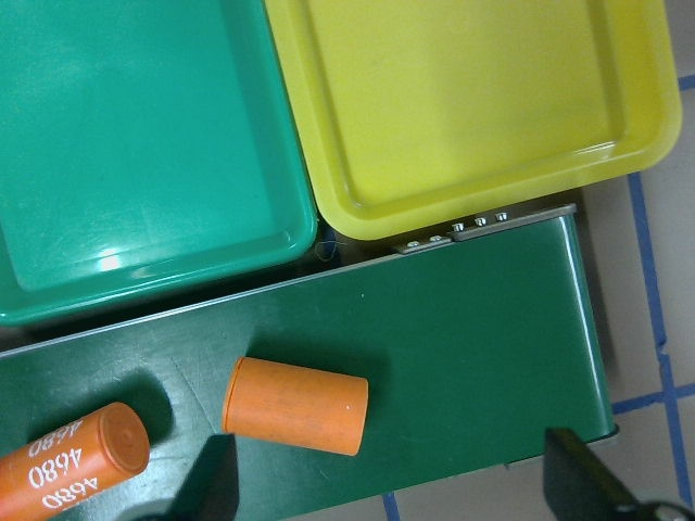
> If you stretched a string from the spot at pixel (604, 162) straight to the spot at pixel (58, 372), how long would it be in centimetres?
39 centimeters.
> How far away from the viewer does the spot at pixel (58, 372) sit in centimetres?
32 centimeters.
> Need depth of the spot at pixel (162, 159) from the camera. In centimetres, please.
37 centimeters.
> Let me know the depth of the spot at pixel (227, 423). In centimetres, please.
29 centimeters.
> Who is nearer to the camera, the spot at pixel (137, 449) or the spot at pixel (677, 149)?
The spot at pixel (137, 449).
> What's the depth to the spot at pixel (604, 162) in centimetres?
35 centimeters.
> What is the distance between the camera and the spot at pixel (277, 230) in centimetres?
38 centimeters.
